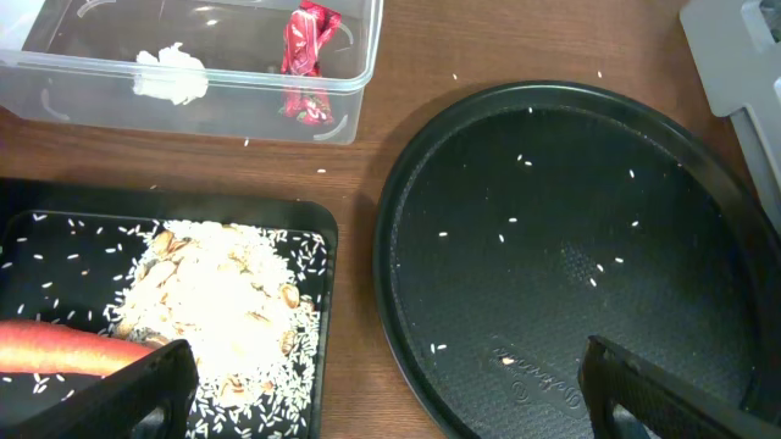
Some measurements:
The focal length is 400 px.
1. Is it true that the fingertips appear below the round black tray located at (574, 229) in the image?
Yes
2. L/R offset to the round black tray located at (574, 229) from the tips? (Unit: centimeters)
16.4cm right
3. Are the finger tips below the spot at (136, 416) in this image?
No
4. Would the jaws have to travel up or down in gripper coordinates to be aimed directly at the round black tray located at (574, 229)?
Down
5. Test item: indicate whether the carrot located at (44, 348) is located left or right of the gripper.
Left
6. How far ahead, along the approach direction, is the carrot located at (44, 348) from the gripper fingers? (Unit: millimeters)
119mm
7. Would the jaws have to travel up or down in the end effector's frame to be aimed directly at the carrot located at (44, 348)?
Down
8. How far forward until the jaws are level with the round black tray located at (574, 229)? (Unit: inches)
9.6in
